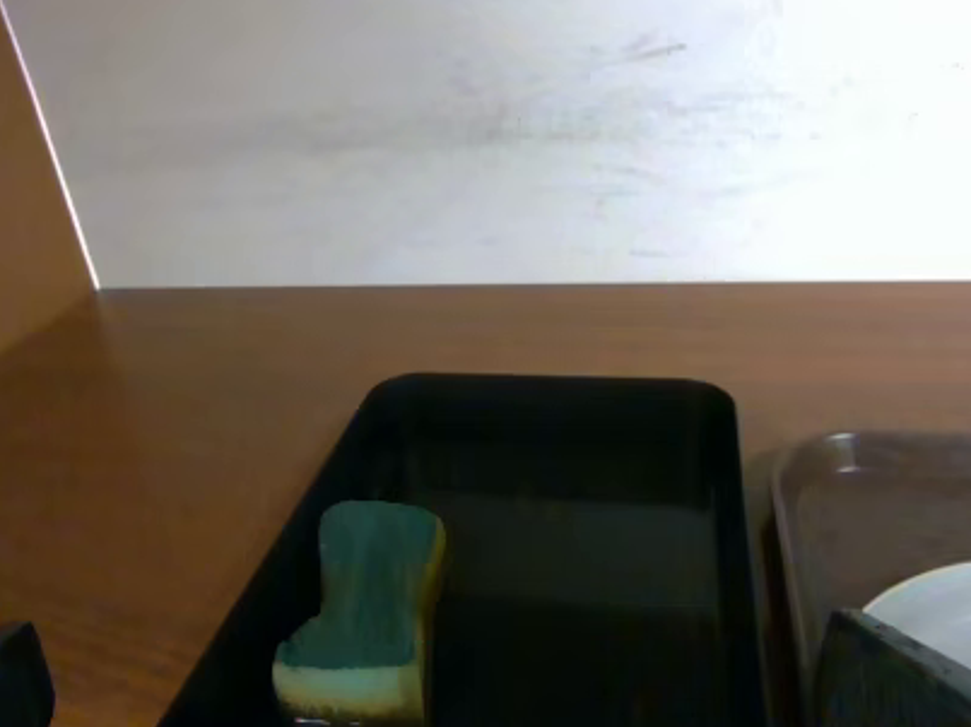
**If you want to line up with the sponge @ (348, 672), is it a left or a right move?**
Confirmed: left.

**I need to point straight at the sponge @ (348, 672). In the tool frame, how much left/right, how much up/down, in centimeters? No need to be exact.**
Shift 3 cm to the left and 14 cm down.

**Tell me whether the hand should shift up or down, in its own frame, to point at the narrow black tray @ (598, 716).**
Move down.

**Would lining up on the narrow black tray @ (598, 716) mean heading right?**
yes

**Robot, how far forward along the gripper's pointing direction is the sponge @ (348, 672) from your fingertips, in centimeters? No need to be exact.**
Approximately 13 cm.

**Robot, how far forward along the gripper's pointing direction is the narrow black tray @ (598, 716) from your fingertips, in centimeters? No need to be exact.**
Roughly 13 cm ahead of the tips.

